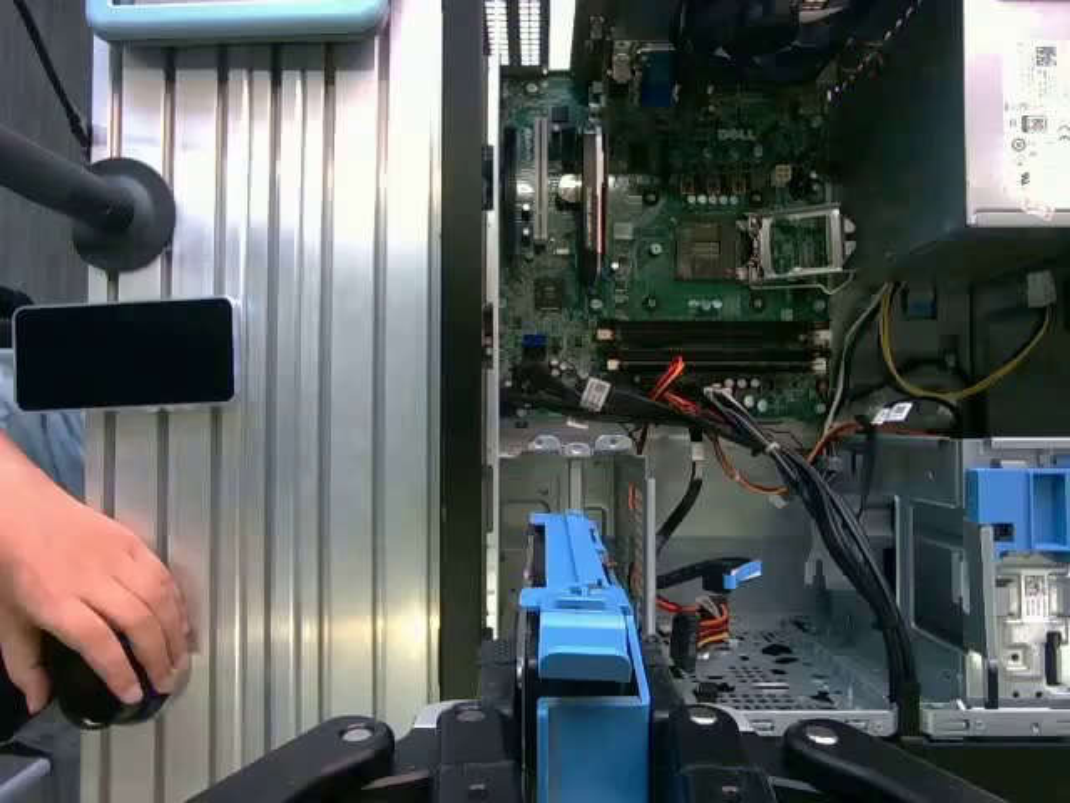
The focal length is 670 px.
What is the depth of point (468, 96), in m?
0.310
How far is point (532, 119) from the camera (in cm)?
46.9
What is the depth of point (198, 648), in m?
0.476
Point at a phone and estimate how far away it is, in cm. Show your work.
Pixel: (154, 355)
Edge pixels: (124, 303), (129, 407)
Size in pixels = √((129 - 124)² + (407 - 303)²) = 104 px
Physical size ≈ 7.5 cm
Depth = focal length × physical size / size in pixels = 670 × 7.5 / 104 = 48.3 cm
